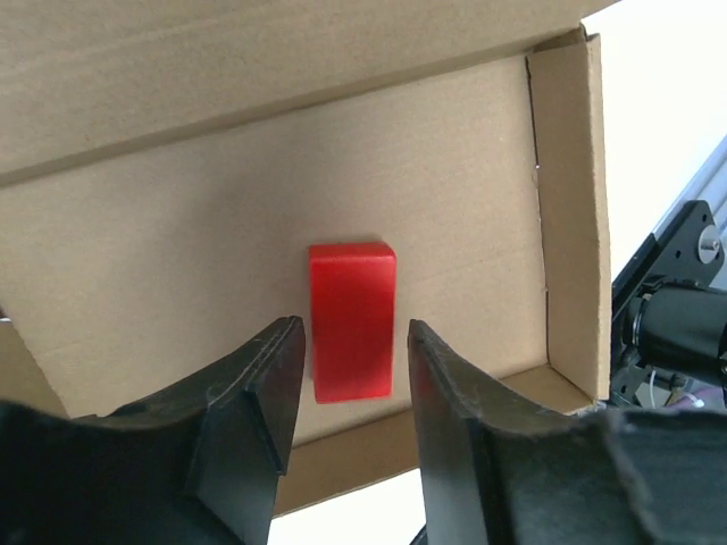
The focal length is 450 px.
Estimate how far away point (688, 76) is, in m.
0.310
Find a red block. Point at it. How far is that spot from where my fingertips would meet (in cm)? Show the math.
Where the fingertips would meet: at (354, 325), depth ≈ 15.0 cm
Red block: at (352, 305), depth ≈ 15.2 cm
Ahead = object depth - fingertip depth = 15.2 - 15.0 = 0.2 cm
Right of the fingertips ≈ -0.1 cm
Down from the fingertips ≈ -0.6 cm
Distance = sqrt(ahead^2 + right^2 + down^2) = sqrt(0.2^2 + (-0.1)^2 + (-0.6)^2) = 0.6 cm
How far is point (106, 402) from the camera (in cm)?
16.3
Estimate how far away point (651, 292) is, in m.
0.307
